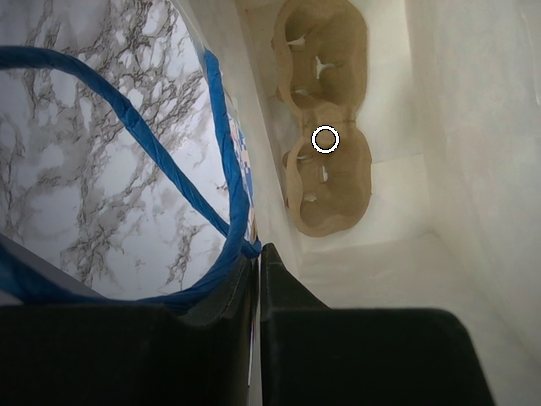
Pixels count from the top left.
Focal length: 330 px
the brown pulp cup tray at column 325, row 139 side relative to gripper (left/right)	right
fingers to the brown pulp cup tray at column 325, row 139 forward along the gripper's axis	0.166 m
